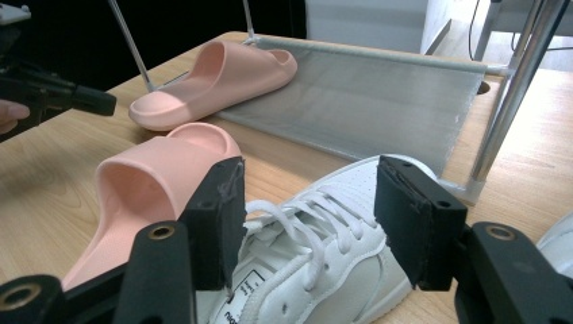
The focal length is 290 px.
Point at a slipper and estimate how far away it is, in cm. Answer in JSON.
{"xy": [239, 70], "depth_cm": 40.4}
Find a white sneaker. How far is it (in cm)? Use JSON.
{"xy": [319, 274], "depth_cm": 12.9}
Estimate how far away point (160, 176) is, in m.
0.223
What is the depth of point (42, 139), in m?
0.433
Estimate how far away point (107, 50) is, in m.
1.058
